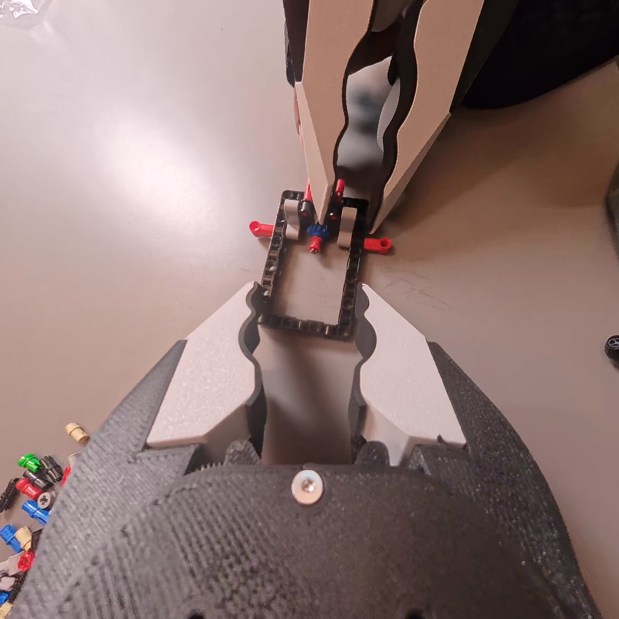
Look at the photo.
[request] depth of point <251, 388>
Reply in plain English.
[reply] Point <251, 388> is at a depth of 2.9 inches.
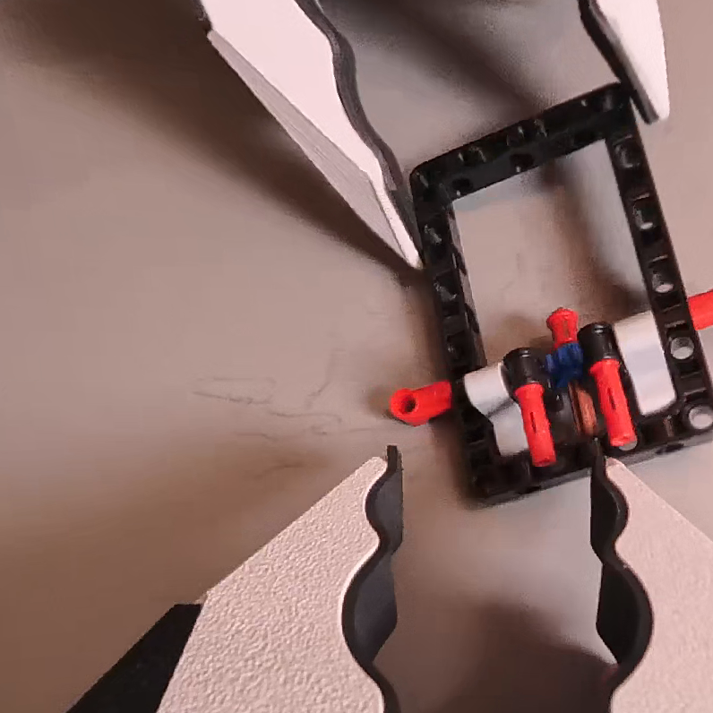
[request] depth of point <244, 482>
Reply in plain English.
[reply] Point <244, 482> is at a depth of 7.5 inches.
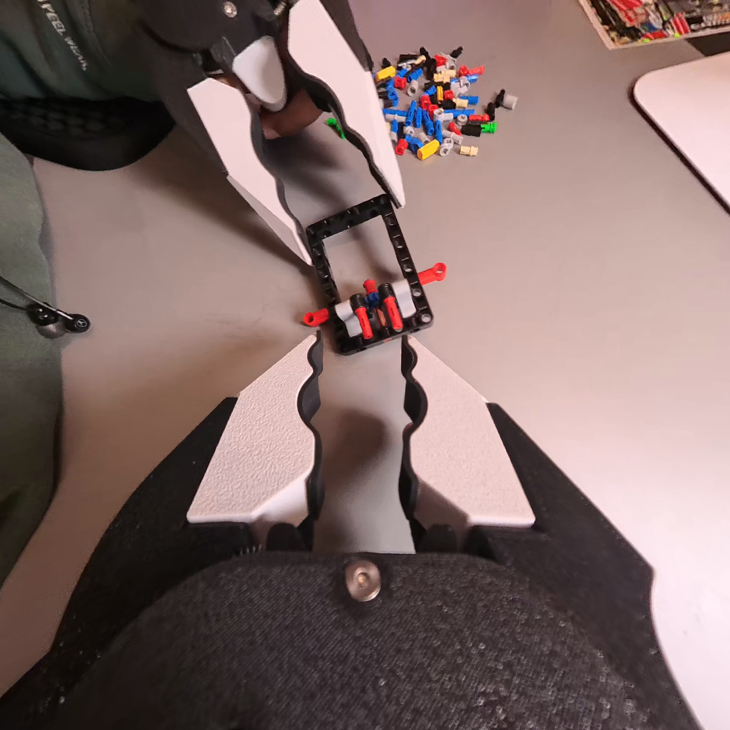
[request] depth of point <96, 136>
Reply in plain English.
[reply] Point <96, 136> is at a depth of 9.4 inches.
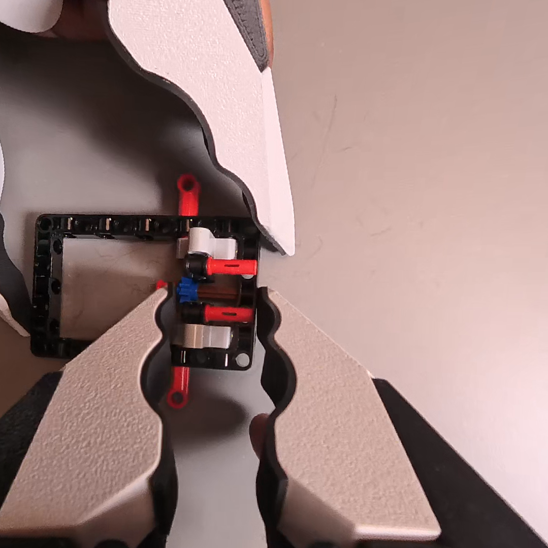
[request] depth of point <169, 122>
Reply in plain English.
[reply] Point <169, 122> is at a depth of 6.6 inches.
